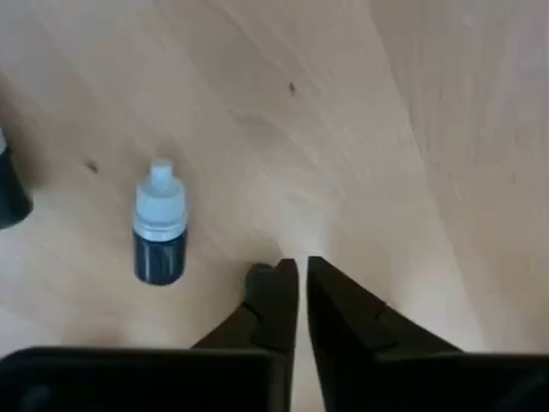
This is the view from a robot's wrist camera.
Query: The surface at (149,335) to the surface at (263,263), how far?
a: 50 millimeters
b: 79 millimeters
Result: b
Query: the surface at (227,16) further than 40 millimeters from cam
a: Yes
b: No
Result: a
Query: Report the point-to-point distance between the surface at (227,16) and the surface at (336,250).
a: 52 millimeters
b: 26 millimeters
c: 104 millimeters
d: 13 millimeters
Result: c
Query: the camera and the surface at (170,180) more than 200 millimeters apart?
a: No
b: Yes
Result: a
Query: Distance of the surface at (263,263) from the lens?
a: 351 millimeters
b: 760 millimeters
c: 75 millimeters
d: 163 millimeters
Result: d
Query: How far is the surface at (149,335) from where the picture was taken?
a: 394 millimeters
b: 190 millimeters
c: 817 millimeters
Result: b
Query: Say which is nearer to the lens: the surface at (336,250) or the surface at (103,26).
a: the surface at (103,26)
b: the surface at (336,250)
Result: a
